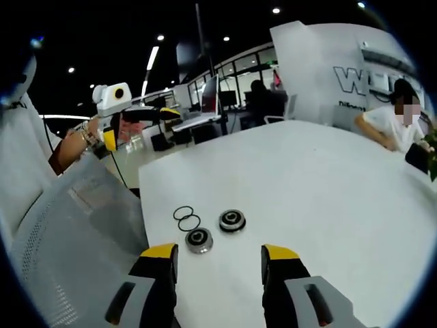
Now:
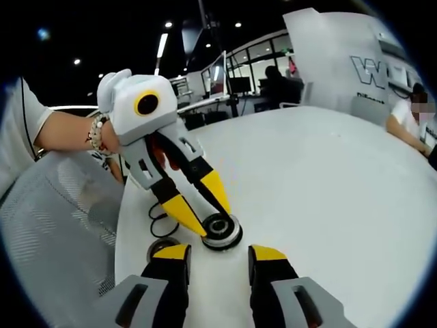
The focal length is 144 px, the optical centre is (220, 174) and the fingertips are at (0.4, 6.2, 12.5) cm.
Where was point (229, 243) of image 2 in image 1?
[239, 227]
